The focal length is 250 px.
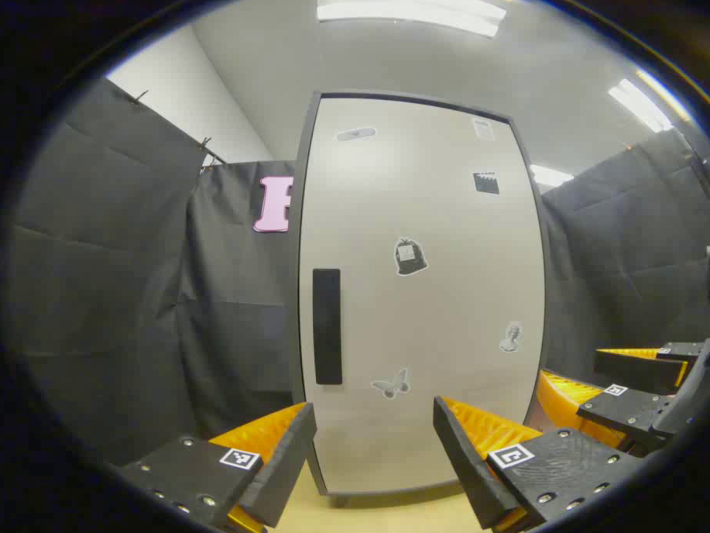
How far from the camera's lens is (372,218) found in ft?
1.017

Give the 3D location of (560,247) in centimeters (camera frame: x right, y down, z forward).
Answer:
(79.6, -9.5, 72.1)

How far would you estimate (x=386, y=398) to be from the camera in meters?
0.282

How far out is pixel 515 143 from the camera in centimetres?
32.0

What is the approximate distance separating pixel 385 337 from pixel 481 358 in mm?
142

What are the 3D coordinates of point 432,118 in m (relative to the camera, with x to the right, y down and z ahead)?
(0.120, -0.277, 0.324)

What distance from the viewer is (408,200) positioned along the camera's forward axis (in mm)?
312

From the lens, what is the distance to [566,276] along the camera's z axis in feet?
2.304

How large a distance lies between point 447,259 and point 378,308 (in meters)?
0.115

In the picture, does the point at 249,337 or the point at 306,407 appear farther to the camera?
the point at 249,337

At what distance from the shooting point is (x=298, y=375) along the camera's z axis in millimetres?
290

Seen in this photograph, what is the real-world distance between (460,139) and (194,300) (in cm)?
108.6

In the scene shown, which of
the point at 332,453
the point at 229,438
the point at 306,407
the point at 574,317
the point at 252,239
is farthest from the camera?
the point at 252,239

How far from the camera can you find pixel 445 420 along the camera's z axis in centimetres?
10.8

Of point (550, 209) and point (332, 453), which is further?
point (550, 209)

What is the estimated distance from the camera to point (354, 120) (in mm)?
329

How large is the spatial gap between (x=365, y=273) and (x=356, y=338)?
3.61 inches
